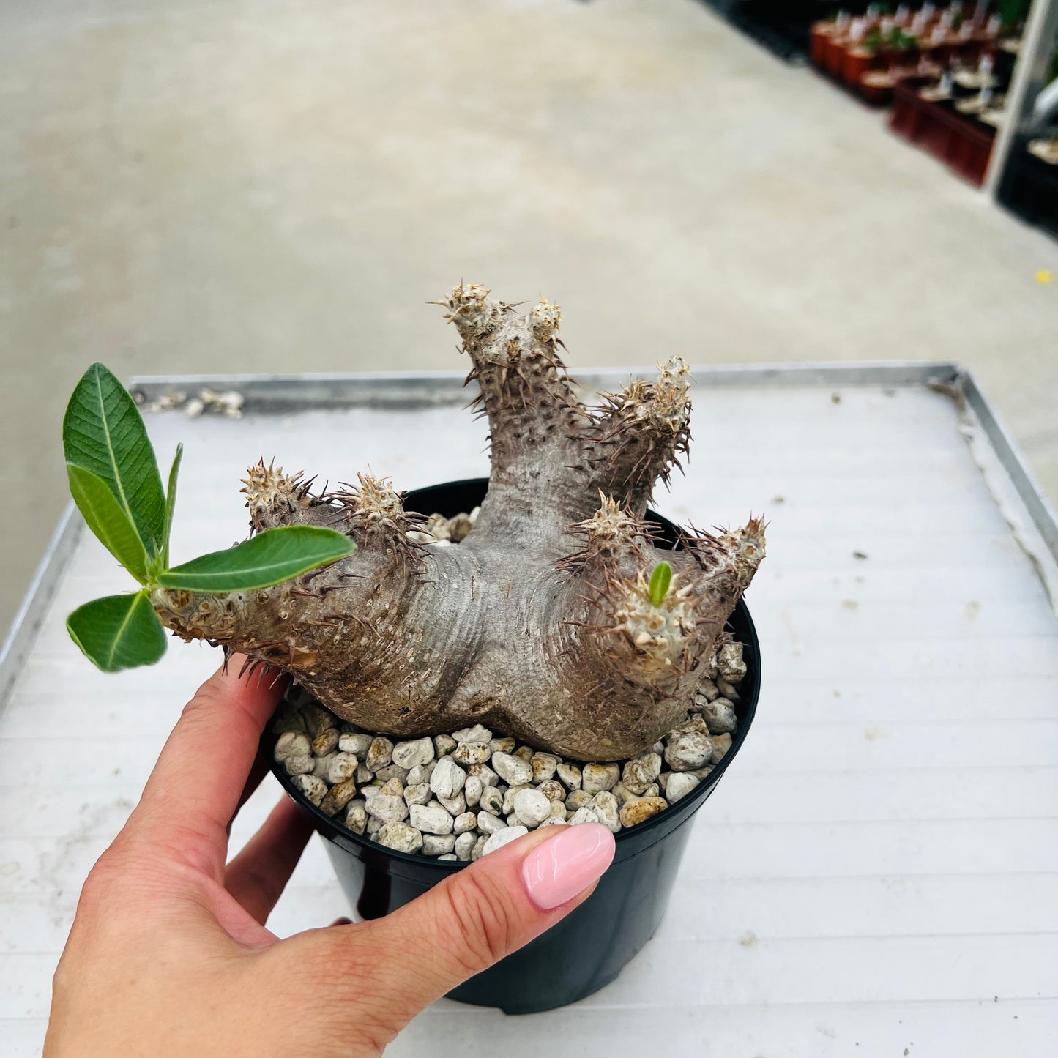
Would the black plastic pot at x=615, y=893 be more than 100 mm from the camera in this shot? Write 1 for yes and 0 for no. 1
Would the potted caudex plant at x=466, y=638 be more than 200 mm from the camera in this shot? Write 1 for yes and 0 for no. 1
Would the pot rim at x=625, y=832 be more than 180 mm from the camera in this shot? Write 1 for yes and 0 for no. 1
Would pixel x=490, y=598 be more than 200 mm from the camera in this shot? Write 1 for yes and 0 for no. 1
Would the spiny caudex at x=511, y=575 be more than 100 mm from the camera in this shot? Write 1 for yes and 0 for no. 1
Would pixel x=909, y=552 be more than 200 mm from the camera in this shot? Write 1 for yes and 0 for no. 1
